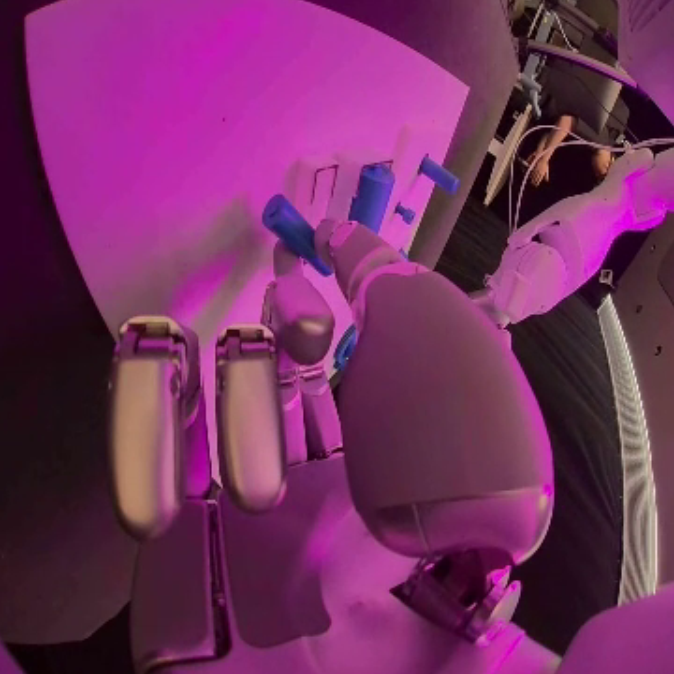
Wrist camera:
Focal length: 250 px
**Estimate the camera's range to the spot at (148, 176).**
6.8 centimetres.

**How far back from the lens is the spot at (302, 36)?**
7.7 centimetres.

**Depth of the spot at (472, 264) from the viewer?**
154.2 centimetres.

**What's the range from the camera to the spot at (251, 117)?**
8.6 centimetres.

